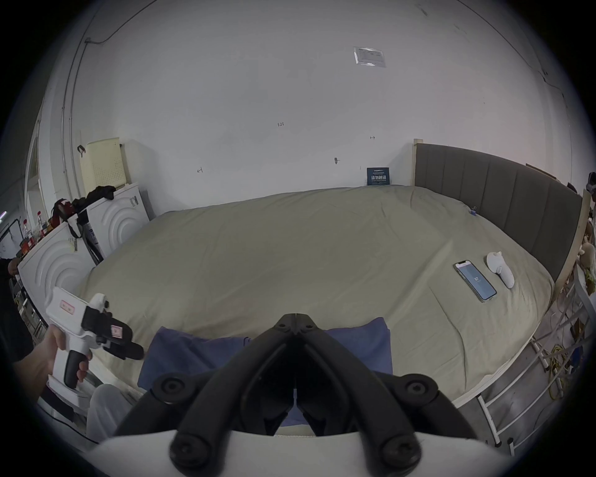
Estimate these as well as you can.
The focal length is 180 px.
depth offset pixel [284, 176] relative to pixel [269, 311]	0.817 m
spatial distance pixel [269, 311] to pixel [284, 176]	0.995 m
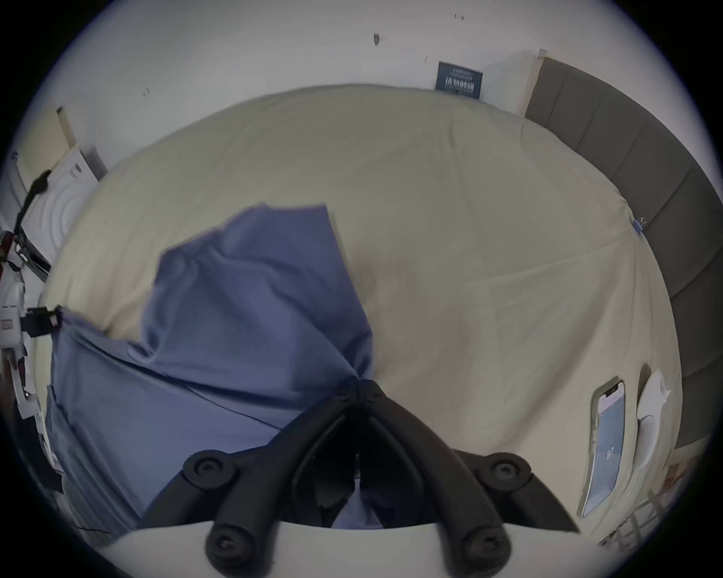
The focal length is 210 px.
depth offset pixel [206, 234] relative to pixel [497, 327]	0.034 m
spatial distance pixel [345, 287] to pixel [214, 204]	0.188 m
